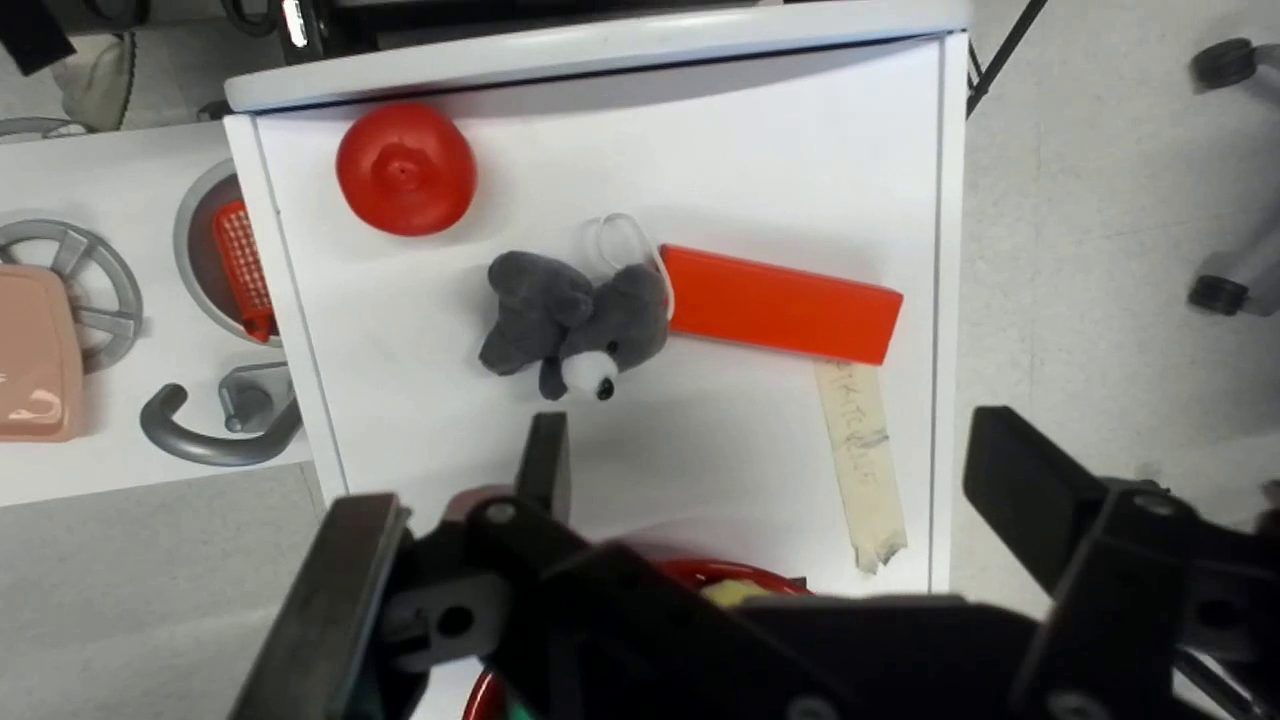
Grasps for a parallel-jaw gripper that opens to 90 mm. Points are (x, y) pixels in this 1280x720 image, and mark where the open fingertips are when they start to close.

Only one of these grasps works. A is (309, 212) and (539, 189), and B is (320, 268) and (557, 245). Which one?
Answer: A

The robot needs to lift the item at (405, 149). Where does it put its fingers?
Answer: [[308, 205], [537, 147]]

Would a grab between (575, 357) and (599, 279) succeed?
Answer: No

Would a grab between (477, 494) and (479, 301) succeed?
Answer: No

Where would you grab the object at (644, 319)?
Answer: [[565, 409], [577, 224]]

